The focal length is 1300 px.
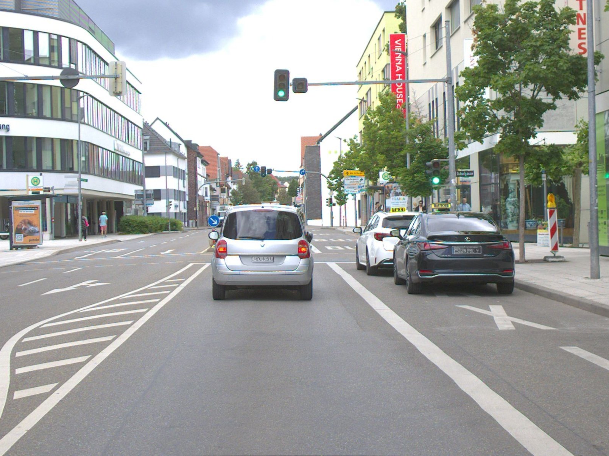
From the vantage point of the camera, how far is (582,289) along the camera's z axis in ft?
72.4

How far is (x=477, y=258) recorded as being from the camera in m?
21.9

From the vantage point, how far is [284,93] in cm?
4279

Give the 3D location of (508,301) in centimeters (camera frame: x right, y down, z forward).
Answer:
(333, 119, 2132)

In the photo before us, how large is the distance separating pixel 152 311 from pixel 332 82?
25675 millimetres

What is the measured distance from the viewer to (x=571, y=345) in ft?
47.6

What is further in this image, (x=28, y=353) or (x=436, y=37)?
(x=436, y=37)

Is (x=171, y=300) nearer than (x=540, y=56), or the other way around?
(x=171, y=300)

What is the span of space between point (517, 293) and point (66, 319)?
874 centimetres

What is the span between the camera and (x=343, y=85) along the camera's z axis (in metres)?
43.3

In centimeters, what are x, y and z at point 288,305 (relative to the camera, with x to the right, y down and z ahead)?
(-24, 118, 1999)

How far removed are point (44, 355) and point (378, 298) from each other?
957cm

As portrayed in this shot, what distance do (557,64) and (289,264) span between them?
12164 mm

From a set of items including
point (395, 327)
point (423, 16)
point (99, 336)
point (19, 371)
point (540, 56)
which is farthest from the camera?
point (423, 16)

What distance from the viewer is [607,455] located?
7.88 meters

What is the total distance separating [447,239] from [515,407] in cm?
1244

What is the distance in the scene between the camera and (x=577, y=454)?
7856 mm

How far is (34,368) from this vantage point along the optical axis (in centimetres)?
1186

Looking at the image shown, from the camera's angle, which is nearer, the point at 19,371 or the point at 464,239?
the point at 19,371

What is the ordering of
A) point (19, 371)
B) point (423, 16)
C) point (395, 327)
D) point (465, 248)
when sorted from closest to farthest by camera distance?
1. point (19, 371)
2. point (395, 327)
3. point (465, 248)
4. point (423, 16)

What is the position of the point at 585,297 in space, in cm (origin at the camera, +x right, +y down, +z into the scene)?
(435, 107, 2024)

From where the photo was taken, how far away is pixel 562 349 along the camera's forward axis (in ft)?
46.0

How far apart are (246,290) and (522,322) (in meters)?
5.35
